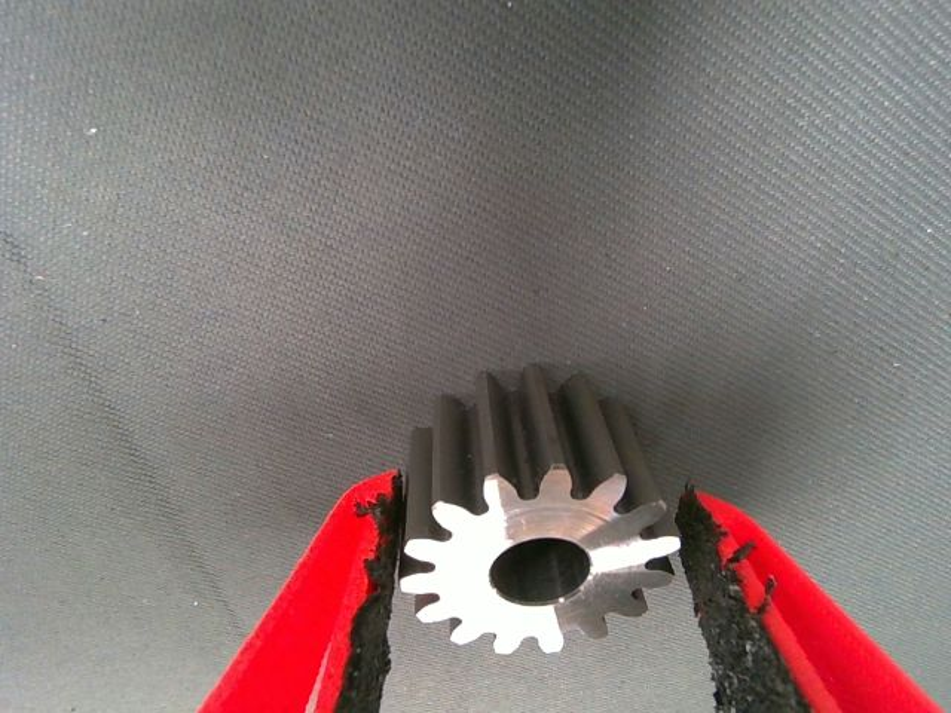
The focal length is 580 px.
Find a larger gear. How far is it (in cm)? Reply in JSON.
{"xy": [540, 531], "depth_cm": 8.0}
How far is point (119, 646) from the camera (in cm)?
13.2
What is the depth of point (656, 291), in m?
0.091
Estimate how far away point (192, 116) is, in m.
0.073
